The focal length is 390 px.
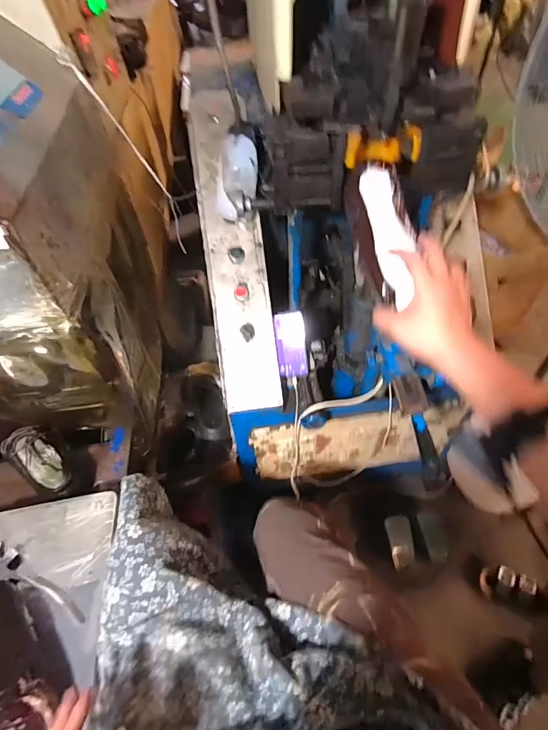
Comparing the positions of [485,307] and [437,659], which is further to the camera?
[437,659]

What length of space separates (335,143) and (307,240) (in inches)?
18.72

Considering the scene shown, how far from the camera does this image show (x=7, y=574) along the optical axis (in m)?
0.588

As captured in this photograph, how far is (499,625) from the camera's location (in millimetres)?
1114

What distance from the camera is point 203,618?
520mm

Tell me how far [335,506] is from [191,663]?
848mm

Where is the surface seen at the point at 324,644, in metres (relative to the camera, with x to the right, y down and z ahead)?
(0.065, 0.353, 0.502)

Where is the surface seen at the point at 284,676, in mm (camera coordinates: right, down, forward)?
(13, 361, 464)

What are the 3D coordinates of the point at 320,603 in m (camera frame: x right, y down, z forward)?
(0.065, 0.327, 0.543)

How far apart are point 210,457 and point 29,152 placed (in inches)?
36.35

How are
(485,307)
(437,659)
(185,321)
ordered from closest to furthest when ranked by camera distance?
(485,307), (437,659), (185,321)

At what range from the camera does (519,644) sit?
1.049 metres

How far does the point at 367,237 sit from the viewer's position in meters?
0.479

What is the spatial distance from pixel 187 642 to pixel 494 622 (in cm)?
105.7

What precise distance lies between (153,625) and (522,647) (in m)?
1.074

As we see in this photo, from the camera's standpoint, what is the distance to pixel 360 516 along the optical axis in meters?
1.259

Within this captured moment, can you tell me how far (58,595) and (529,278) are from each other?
134.9 cm

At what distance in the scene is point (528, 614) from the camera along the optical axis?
1070 millimetres

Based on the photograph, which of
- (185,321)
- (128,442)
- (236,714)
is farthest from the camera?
(185,321)

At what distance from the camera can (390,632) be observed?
51.1 centimetres

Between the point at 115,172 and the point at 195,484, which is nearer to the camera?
the point at 115,172

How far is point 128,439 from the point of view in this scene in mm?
795
